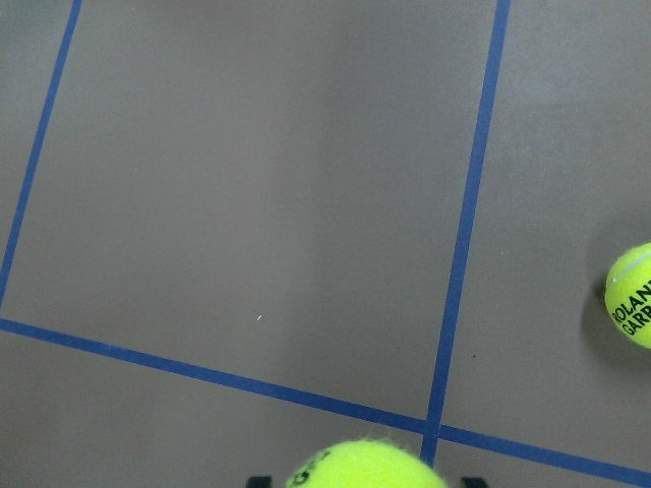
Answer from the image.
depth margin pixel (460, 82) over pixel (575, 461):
5.6 cm
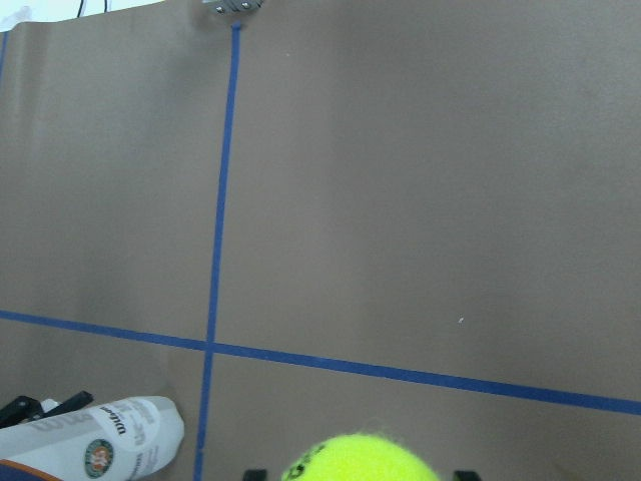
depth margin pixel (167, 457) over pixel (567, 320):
8.5 cm
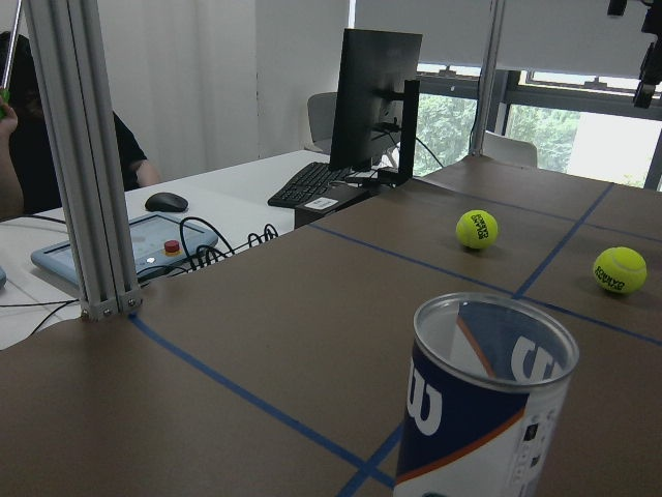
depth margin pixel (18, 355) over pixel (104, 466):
12.1 cm
